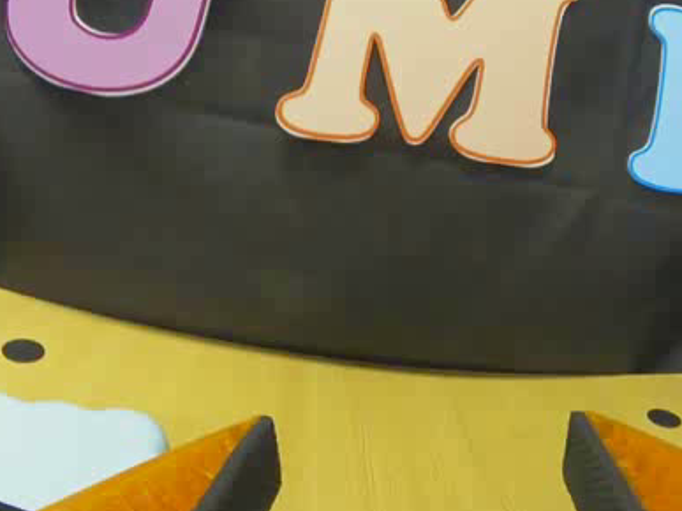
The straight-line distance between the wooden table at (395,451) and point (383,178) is 334 mm.
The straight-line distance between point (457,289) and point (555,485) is 290 mm.
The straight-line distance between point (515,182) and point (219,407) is 436 mm.
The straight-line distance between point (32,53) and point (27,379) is 402 mm.
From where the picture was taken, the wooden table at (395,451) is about 547 mm away.
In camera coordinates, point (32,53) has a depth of 539 mm.
